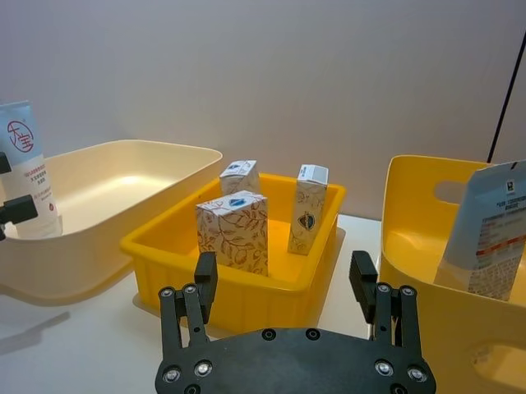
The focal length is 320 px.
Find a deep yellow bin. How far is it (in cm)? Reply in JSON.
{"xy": [463, 323], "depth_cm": 17.9}
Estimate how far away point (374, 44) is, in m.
0.428
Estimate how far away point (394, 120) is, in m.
0.453
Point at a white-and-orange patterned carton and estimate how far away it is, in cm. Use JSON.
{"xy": [233, 225], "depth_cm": 29.5}
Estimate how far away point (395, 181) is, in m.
0.429
